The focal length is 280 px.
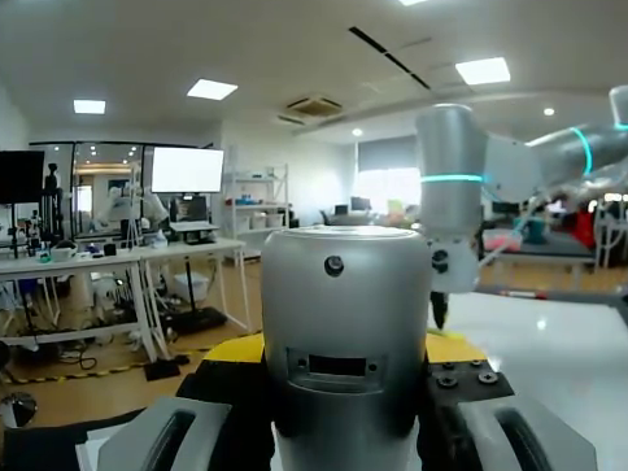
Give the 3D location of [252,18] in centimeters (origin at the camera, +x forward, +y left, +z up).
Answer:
(181.1, 61.6, 186.0)

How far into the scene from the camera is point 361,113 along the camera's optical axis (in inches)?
172.56

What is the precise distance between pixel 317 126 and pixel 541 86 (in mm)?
4045

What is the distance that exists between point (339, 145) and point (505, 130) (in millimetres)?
3697

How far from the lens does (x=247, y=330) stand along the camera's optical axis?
2152mm

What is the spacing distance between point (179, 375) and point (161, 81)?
3335 mm

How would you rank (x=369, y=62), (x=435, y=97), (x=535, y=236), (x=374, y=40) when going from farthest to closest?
(x=435, y=97) > (x=369, y=62) > (x=374, y=40) > (x=535, y=236)

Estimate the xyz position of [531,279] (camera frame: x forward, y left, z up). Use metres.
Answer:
(2.460, -2.512, -0.574)

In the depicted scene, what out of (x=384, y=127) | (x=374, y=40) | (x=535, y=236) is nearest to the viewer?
(x=535, y=236)

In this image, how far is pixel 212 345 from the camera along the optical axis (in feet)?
6.177

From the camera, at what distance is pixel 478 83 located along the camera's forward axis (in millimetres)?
2757

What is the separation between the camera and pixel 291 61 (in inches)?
104.66

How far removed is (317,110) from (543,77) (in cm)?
356.2

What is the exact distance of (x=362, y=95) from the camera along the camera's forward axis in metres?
3.632

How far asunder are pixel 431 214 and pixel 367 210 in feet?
17.626

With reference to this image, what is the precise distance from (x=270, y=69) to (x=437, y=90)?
2.306 metres

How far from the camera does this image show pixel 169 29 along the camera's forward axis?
174.8 cm

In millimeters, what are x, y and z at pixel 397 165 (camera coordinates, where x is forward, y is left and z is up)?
(5252, -1677, 1417)

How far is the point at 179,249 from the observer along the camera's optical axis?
1.699 metres

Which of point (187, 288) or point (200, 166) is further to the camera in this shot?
point (187, 288)

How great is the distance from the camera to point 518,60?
6.345 feet

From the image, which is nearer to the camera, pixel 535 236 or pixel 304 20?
pixel 535 236

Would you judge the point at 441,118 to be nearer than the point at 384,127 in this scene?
Yes
